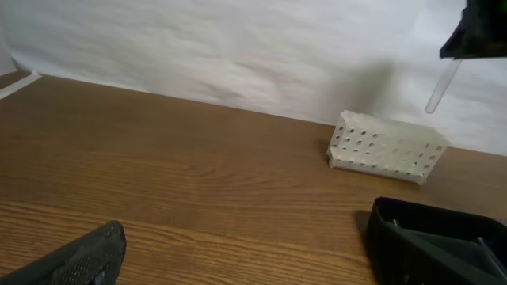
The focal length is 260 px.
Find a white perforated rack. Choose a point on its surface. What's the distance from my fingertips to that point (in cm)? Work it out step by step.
Where the fingertips would meet: at (248, 238), depth ≈ 9.6 cm
White perforated rack: at (393, 149), depth ≈ 46.1 cm
Ahead = object depth - fingertip depth = 46.1 - 9.6 = 36.5 cm
Right of the fingertips ≈ 26.2 cm
Down from the fingertips ≈ -2.5 cm
Straight-line distance = √(ahead² + right² + down²) = √(36.5² + 26.2² + (-2.5)²) = 45.0 cm
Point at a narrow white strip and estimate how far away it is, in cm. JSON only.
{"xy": [34, 76], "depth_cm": 61.9}
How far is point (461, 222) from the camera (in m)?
0.348
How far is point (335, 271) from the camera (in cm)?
28.8
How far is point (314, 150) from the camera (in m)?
0.524
